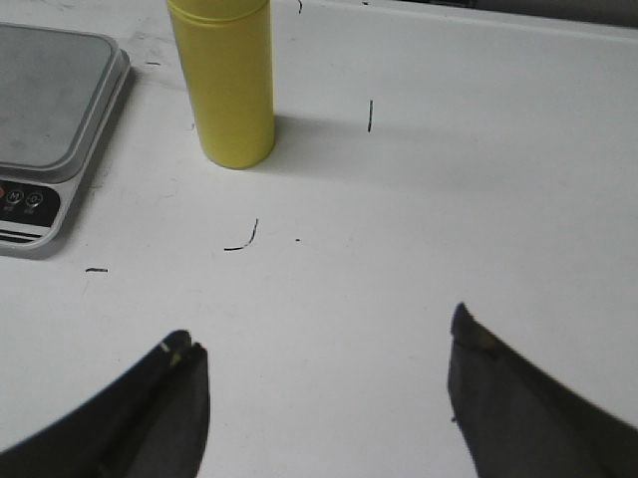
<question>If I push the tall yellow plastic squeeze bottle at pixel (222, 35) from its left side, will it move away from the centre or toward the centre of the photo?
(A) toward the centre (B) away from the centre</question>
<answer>(A) toward the centre</answer>
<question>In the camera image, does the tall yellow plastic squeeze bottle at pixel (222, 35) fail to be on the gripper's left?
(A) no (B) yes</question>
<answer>(A) no</answer>
